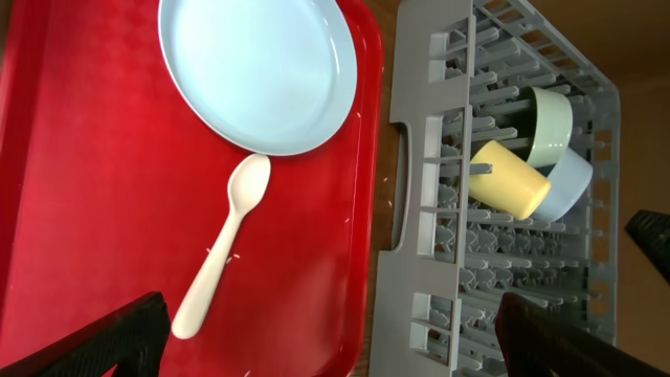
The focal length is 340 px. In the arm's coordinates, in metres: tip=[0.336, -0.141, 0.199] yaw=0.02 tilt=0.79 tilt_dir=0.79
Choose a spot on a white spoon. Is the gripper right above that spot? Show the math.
White spoon: at (247, 183)
Going straight down, the gripper lands at: (177, 243)
Error right in the image ≈ 0.053 m
Error up in the image ≈ 0.050 m
Image right, in the arm's axes = (cos(yaw), sin(yaw)) = (cos(0.02), sin(0.02)) = (1.000, 0.020)
Image up, in the arm's axes = (-sin(yaw), cos(yaw)) = (-0.020, 1.000)
Move = error right × image right + error up × image up = 0.053 × (1.000, 0.020) + 0.050 × (-0.020, 1.000) = (0.052, 0.051) m
Target = tip + move = (0.336, -0.141) + (0.052, 0.051) = (0.388, -0.090) m
Distance to move = √(0.052² + 0.051²) = 0.073 m
Lined up (within 0.02 m)? 0.073 ≥ 0.02, so no
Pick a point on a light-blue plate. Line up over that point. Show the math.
Light-blue plate: at (259, 53)
Going straight down, the gripper lands at: (177, 243)
Error right in the image ≈ 0.061 m
Error up in the image ≈ 0.169 m
Image right, in the arm's axes = (cos(yaw), sin(yaw)) = (cos(0.02), sin(0.02)) = (1.000, 0.020)
Image up, in the arm's axes = (-sin(yaw), cos(yaw)) = (-0.020, 1.000)
Move = error right × image right + error up × image up = 0.061 × (1.000, 0.020) + 0.169 × (-0.020, 1.000) = (0.058, 0.170) m
Target = tip + move = (0.336, -0.141) + (0.058, 0.170) = (0.394, 0.029) m
Distance to move = √(0.058² + 0.170²) = 0.180 m
Lined up before moving (within 0.02 m)? 0.180 ≥ 0.02, so no
